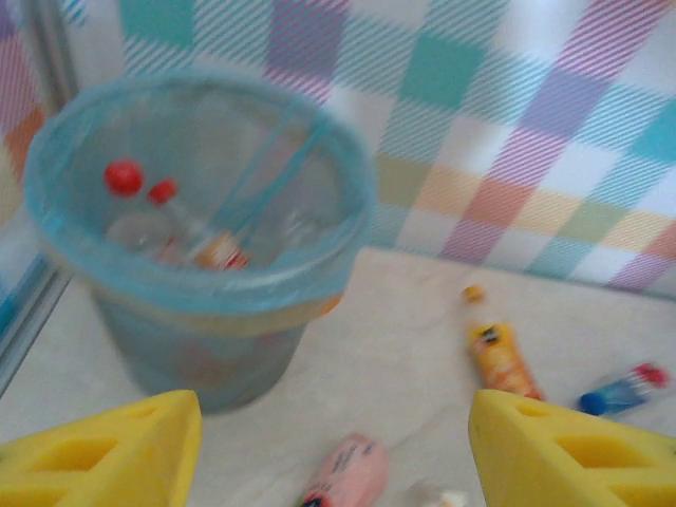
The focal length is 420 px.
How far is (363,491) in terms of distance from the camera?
403 mm

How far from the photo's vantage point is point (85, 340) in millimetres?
497

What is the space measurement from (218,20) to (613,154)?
0.575 meters

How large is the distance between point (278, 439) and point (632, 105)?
62.2 cm

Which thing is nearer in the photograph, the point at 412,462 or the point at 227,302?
the point at 227,302

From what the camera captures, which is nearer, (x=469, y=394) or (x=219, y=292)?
(x=219, y=292)

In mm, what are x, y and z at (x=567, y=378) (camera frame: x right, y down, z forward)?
(356, 187, 621)

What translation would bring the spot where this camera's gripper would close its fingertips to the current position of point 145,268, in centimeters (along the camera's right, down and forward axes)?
(-11.5, -2.7, 15.9)

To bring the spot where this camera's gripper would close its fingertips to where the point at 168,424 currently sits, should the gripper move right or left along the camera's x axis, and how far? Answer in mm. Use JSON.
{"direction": "left", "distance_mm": 31}

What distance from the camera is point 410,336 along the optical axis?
0.609 meters

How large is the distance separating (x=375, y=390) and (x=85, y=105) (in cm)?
44.7

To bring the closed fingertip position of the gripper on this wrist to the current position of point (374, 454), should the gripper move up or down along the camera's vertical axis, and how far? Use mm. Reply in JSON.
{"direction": "down", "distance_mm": 171}

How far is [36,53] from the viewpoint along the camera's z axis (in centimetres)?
48.5

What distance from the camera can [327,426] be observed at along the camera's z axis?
0.494m

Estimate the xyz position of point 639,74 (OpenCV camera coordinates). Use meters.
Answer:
(0.388, -0.228, 0.518)

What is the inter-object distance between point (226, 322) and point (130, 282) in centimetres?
6.7

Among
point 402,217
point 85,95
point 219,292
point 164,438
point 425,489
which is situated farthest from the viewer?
point 402,217

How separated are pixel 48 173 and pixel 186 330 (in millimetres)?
149

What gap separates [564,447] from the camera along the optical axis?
69 mm

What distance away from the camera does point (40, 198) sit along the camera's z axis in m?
0.266

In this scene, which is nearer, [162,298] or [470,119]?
[162,298]

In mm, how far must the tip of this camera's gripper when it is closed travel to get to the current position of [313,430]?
431

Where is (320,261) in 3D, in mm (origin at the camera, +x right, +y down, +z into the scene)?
(-8, 4, 288)

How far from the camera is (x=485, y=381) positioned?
1.844ft

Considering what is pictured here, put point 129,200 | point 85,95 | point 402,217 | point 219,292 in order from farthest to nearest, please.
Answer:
point 402,217 > point 129,200 > point 85,95 > point 219,292

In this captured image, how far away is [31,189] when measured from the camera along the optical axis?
0.273 metres

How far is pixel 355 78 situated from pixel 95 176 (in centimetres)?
33.2
